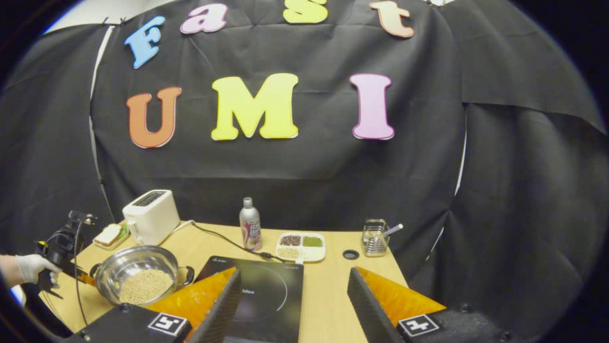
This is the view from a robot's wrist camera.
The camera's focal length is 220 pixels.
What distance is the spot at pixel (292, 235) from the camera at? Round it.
Measured from the camera, the spot at pixel (292, 235) is 71 cm away.
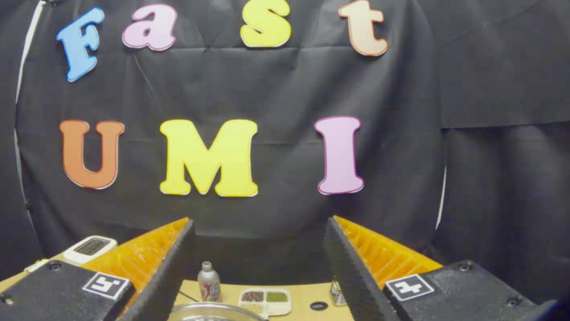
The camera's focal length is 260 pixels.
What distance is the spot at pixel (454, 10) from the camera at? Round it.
Measured from the camera, the spot at pixel (454, 10) is 68 cm away.
